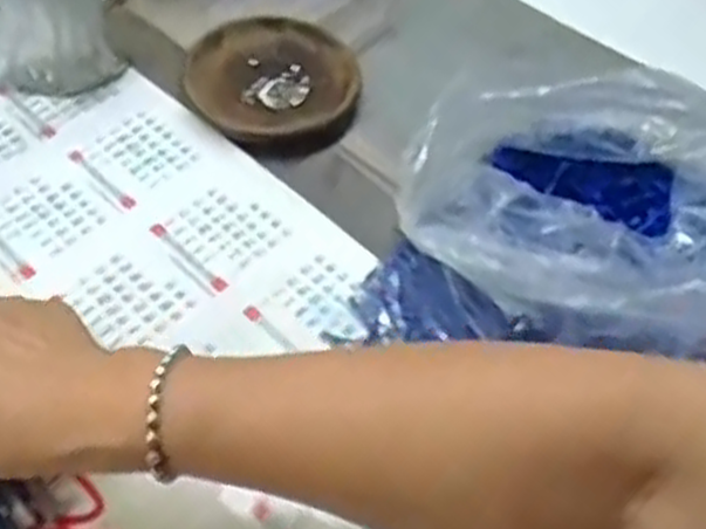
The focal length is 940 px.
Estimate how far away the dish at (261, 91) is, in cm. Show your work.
Edge pixels: (182, 83), (362, 83)
True span ~ 11.6 cm
Span in pixels = 362 - 182 = 180 px
Distance = focal length * true span / span in pixels = 940 * 11.6 / 180 = 60.6 cm
